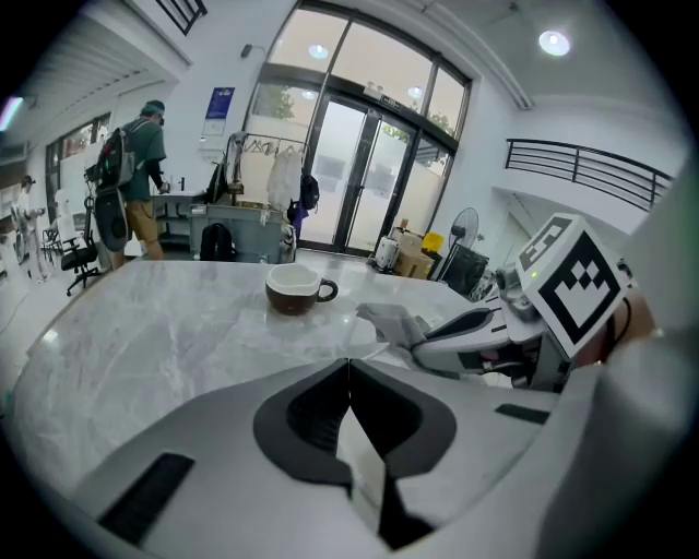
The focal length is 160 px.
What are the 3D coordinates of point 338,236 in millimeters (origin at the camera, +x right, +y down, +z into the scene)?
(-185, -748, 2743)

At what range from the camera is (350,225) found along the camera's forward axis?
2.699 m

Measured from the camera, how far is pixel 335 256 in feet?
9.380

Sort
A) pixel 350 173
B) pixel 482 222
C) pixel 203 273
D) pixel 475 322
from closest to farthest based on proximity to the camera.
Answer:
pixel 475 322 → pixel 203 273 → pixel 350 173 → pixel 482 222

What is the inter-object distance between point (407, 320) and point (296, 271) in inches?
8.88

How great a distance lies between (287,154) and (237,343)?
2.300 metres

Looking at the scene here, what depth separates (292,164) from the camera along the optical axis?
1730 mm

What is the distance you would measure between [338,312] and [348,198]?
253.3cm

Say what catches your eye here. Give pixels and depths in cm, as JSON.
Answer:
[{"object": "cup", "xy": [294, 289], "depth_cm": 26.3}, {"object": "cloth", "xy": [388, 320], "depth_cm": 18.4}]

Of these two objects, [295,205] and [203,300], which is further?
[295,205]

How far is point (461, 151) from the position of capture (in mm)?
2276

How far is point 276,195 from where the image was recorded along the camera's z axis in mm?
1910

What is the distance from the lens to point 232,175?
1.624 metres

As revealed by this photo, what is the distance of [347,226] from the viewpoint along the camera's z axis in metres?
2.702

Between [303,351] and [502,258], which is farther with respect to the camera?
[502,258]

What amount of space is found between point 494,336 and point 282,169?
7.857ft

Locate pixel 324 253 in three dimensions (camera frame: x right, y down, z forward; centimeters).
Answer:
(-41.4, -45.9, 280.7)

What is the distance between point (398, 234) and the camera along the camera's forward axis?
8.238 feet
